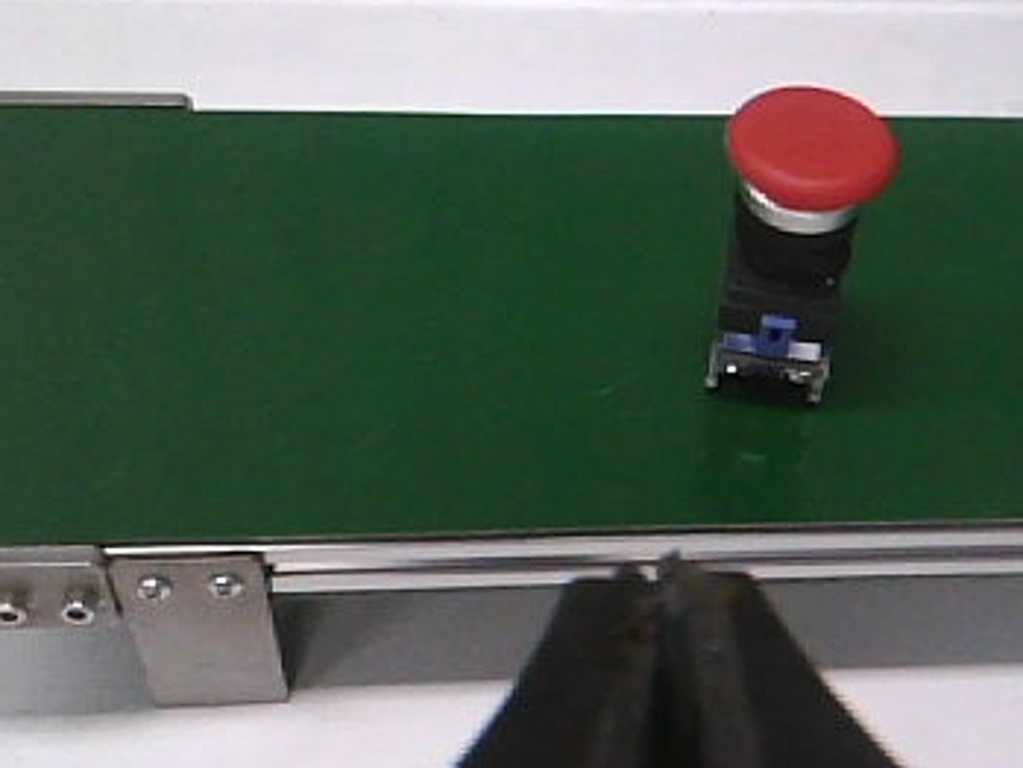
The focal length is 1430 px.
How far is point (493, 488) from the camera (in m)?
0.338
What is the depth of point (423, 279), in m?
0.380
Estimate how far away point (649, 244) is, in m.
0.395
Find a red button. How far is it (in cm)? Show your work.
Location: (807, 148)
Opposite edges: (728, 149), (898, 149)
Apparent span = 898 - 728 = 170 px
Actual span: about 3.7 cm
Depth = focal length * actual span / apparent span = 1430 * 3.7 / 170 = 31.1 cm
